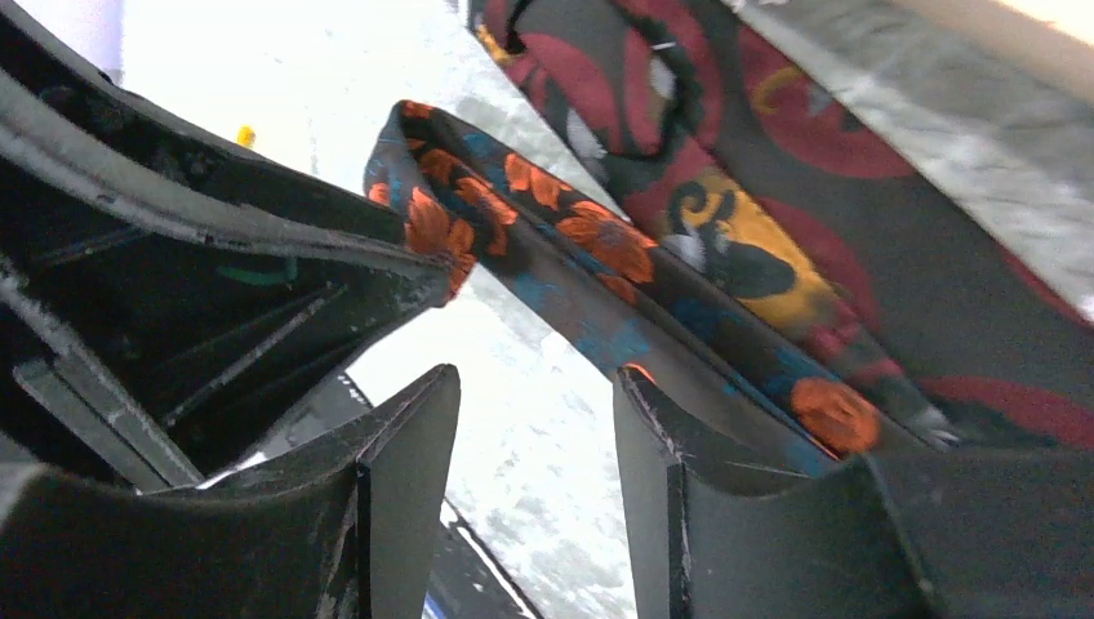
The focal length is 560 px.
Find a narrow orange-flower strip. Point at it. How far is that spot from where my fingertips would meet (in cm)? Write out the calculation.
Where the fingertips would meet: pixel (535, 377), depth ~ 14.9 cm
Narrow orange-flower strip: pixel (439, 237), depth ~ 18.0 cm
Forward = object depth - fingertip depth = 18.0 - 14.9 = 3.1 cm
Right of the fingertips ~ -3.2 cm
Down from the fingertips ~ -4.1 cm
Straight-line distance = sqrt(forward**2 + right**2 + down**2) = sqrt(3.1**2 + (-3.2)**2 + (-4.1)**2) = 6.1 cm
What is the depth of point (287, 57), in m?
0.32
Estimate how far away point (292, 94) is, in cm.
31.5
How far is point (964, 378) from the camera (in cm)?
13.8
